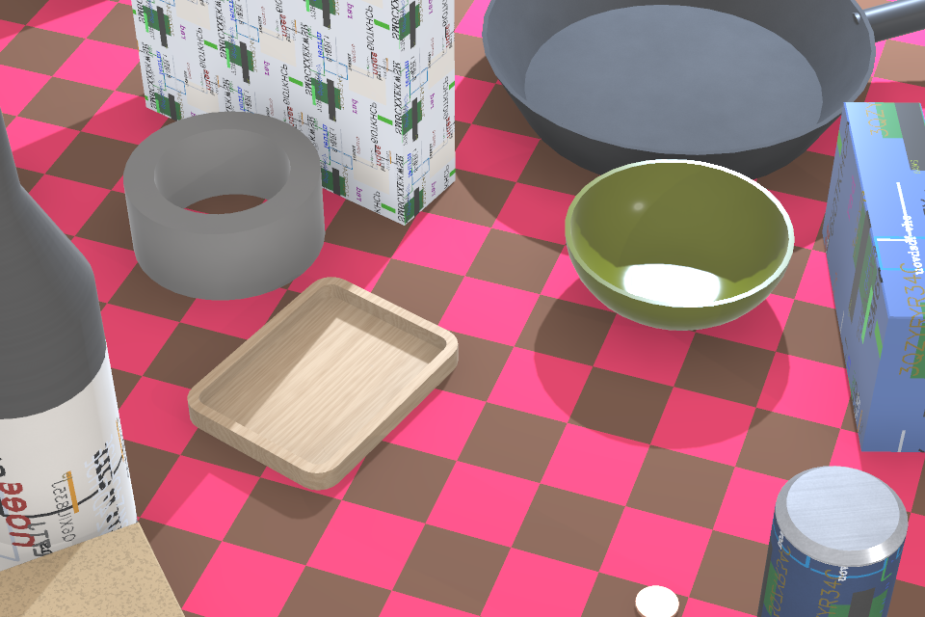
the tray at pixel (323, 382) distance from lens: 1.007 m
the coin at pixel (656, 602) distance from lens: 0.900 m
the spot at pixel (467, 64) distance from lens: 1.223 m
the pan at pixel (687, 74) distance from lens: 1.207 m
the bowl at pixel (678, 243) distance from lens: 1.086 m
